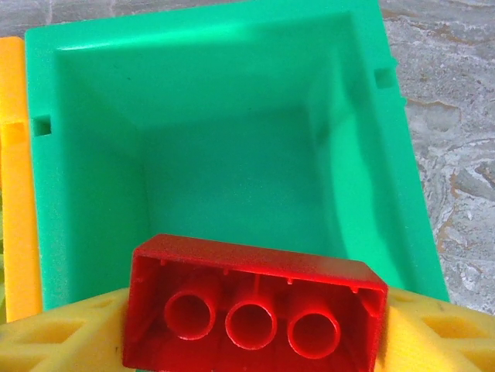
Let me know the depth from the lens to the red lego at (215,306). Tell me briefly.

7.5 cm or so.

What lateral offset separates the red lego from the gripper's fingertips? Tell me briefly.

For the red lego: 0.9 cm left.

